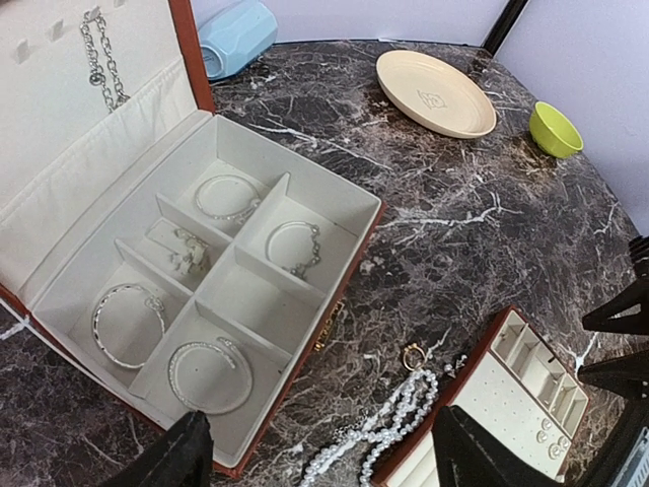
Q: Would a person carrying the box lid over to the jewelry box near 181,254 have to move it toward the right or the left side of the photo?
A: right
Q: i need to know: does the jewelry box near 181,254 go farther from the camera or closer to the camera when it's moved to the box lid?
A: closer
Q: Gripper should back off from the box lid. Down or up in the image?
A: down
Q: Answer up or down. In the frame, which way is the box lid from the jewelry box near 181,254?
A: up
